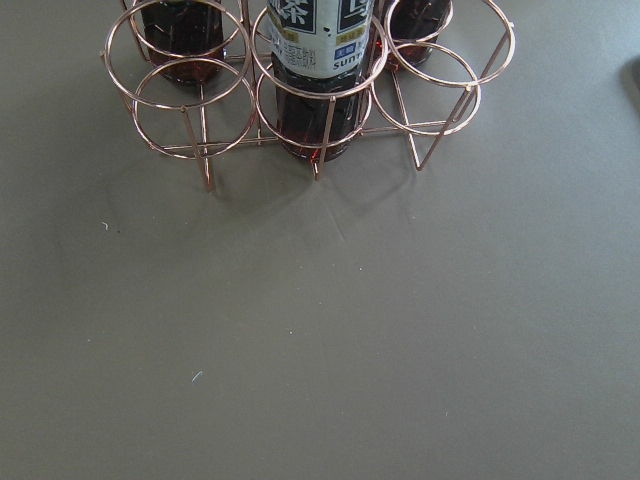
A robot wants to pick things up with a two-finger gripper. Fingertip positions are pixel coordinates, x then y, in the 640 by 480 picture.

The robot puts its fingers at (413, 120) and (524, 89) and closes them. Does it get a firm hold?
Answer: No

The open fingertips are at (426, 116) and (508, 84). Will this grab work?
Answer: No

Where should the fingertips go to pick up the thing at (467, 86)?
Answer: [[450, 81], [491, 125]]

